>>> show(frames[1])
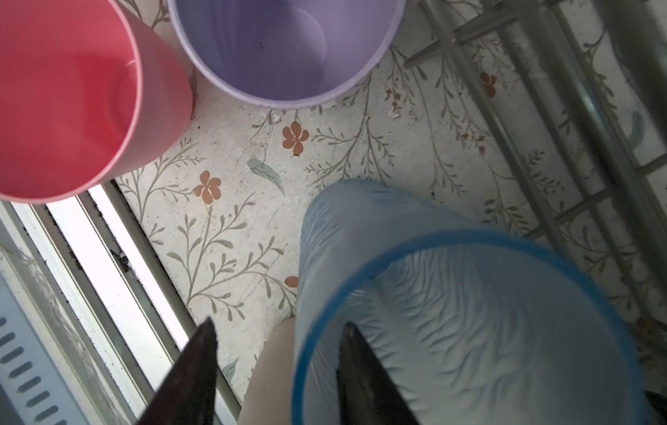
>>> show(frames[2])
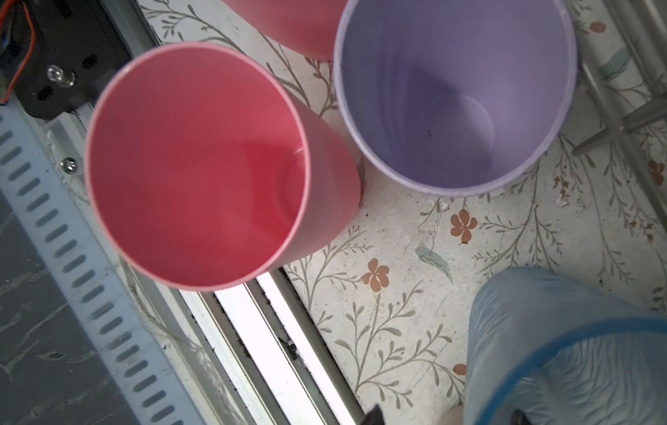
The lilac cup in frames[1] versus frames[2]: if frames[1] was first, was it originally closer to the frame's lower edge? no
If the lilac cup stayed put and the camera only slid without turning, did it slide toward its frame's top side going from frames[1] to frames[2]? yes
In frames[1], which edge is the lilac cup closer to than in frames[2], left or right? left
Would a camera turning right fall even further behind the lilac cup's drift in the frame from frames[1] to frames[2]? no
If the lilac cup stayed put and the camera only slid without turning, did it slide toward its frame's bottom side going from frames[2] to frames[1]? yes
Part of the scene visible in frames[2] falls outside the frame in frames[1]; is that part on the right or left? left
